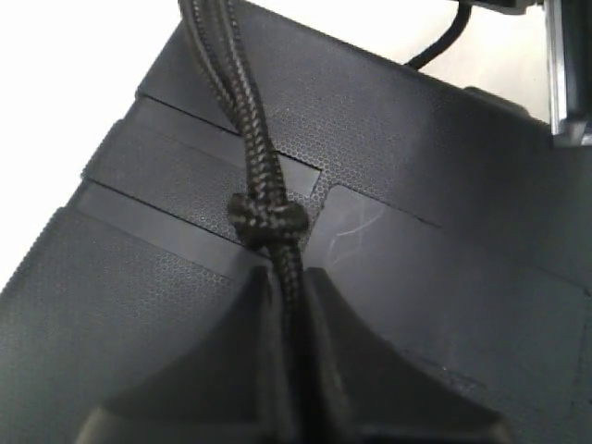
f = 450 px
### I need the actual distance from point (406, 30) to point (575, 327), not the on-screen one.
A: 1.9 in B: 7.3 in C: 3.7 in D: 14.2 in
B

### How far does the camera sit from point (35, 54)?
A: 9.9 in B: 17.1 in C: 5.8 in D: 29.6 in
A

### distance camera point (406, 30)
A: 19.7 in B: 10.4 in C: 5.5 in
B

